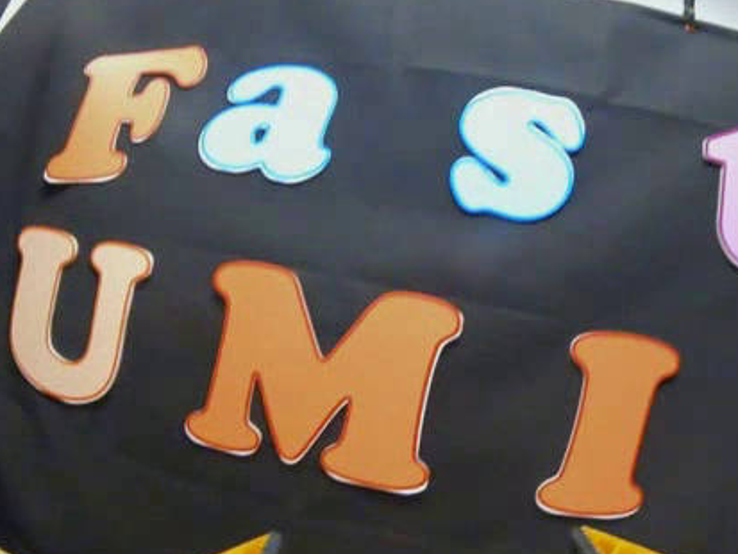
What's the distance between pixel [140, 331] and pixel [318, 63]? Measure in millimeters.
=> 453mm.
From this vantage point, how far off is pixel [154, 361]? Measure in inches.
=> 26.8in.
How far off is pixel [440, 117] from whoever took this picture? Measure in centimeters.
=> 66.3cm.
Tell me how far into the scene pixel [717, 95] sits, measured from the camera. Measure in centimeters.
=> 61.5cm.
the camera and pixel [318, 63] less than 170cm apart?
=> Yes.
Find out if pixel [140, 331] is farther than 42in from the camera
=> No.
